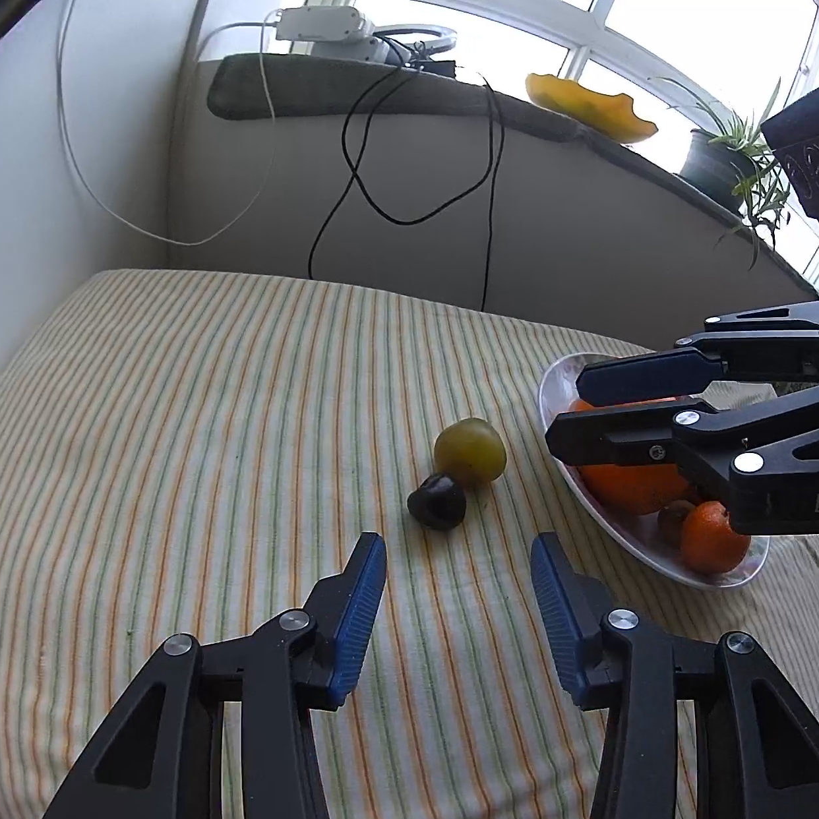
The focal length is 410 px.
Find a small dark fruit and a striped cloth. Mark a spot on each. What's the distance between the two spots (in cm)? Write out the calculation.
Small dark fruit: at (438, 503), depth ≈ 16.5 cm
Striped cloth: at (204, 429), depth ≈ 16.8 cm
Gap across the image ≈ 11.8 cm
Depth gap = 16.8 - 16.5 = 0.3 cm
Total distance = √(gap across the image² + depth gap²) = √(11.8² + 0.3²) = 11.8 cm
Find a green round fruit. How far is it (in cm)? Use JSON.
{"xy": [471, 450], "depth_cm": 18.1}
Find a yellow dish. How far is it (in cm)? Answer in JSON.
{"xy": [593, 106], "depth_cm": 34.0}
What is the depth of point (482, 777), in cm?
10.3
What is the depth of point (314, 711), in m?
0.11
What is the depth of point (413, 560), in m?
0.16
